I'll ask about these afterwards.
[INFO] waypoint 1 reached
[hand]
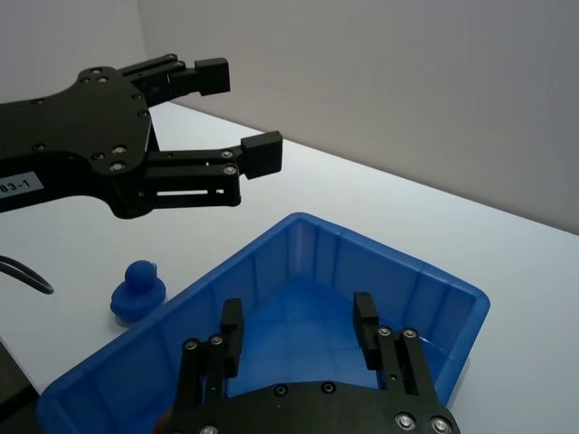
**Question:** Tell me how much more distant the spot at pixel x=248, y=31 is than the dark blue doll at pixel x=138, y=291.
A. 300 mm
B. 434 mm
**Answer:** A

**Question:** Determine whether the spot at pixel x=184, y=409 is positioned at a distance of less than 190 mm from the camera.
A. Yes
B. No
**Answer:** A

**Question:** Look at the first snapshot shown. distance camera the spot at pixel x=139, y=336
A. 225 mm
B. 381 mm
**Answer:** A

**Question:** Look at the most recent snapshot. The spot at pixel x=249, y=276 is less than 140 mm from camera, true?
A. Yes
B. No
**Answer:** B

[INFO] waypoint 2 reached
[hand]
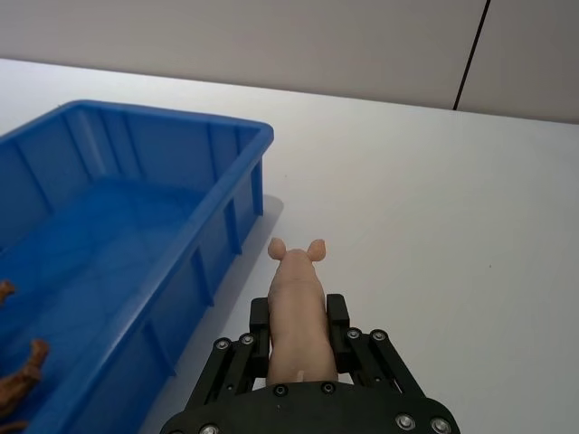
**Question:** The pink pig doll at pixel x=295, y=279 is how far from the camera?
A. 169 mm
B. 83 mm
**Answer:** A

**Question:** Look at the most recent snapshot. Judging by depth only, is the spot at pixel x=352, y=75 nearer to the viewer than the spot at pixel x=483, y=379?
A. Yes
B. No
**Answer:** B

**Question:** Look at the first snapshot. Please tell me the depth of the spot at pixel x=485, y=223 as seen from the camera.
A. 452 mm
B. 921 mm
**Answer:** A

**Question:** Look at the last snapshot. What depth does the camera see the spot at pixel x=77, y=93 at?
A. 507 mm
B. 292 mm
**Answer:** A

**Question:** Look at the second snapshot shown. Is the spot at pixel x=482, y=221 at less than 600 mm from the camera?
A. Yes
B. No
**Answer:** A

